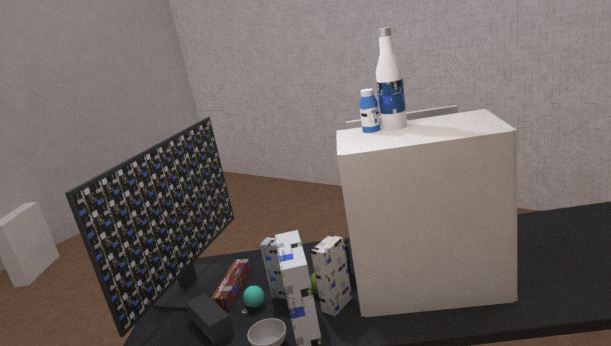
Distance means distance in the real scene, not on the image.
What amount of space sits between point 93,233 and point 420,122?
31.38 inches

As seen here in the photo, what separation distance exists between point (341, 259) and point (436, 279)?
0.748 feet

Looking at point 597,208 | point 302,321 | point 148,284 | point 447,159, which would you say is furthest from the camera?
point 597,208

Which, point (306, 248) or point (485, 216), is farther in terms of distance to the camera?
point (306, 248)

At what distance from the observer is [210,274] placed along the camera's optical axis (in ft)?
4.491

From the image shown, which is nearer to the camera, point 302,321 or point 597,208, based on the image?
point 302,321

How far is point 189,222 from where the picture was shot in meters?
1.316

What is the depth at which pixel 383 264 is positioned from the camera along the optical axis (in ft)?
3.354

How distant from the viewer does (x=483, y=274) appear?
101.7cm

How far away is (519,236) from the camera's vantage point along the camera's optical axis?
1.298 meters

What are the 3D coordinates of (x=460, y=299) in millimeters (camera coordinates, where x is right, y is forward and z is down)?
(366, 1044, 299)

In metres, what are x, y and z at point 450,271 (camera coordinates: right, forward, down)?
(0.335, 1.019, 0.227)

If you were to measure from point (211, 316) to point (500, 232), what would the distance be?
0.710 m

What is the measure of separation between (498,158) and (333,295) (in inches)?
19.65

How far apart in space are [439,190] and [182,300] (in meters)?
0.779

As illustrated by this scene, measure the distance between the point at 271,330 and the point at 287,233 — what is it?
23.5cm

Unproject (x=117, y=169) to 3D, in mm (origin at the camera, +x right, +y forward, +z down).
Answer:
(-448, 1054, -8)

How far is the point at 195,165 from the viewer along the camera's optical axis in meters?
1.362

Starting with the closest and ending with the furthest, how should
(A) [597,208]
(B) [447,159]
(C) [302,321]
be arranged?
(B) [447,159]
(C) [302,321]
(A) [597,208]

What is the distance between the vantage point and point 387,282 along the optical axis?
1039 millimetres

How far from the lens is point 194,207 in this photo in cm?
134.4

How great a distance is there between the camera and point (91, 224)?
971 mm
